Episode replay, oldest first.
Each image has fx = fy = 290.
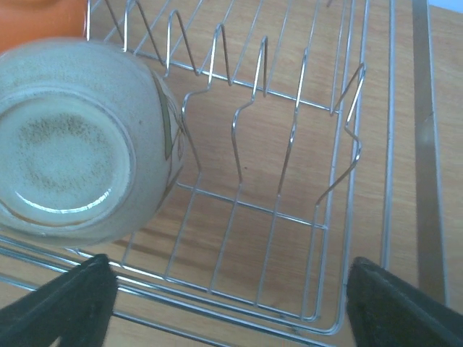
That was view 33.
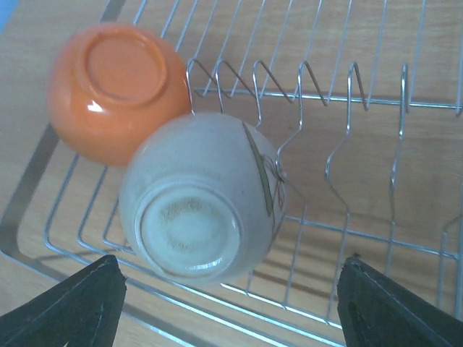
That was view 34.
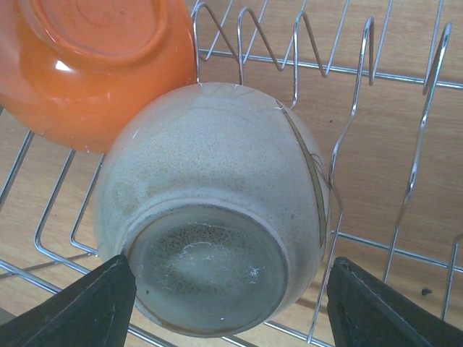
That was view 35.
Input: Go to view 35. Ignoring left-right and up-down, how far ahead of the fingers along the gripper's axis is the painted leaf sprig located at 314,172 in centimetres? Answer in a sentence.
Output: The approach-axis offset between the TCP and the painted leaf sprig located at 314,172 is 2.4 centimetres.
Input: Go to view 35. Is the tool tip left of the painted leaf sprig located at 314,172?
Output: yes
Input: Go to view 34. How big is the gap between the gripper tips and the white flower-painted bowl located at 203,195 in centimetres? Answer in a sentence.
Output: From the end effector fingertips to the white flower-painted bowl located at 203,195 it is 5.7 centimetres.
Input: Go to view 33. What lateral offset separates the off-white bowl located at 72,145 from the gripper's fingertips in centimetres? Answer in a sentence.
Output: Compared with the fingertips, the off-white bowl located at 72,145 sits off to the side by 6.6 centimetres to the left.
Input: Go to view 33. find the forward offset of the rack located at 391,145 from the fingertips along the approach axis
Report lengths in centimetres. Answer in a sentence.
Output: In the gripper's forward direction, the gap from the tips to the rack located at 391,145 measures 19.0 centimetres.
